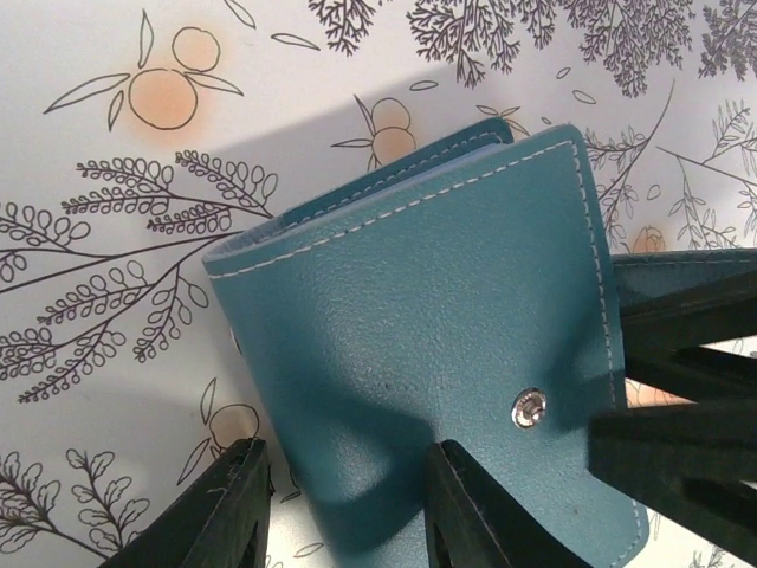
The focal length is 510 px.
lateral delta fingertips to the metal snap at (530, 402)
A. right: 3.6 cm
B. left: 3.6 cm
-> A. right: 3.6 cm
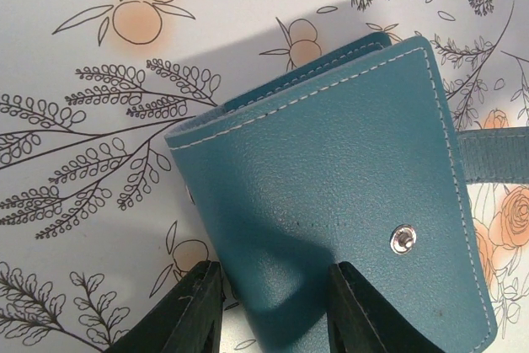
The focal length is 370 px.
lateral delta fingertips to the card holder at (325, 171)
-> Right: 1.2 cm.
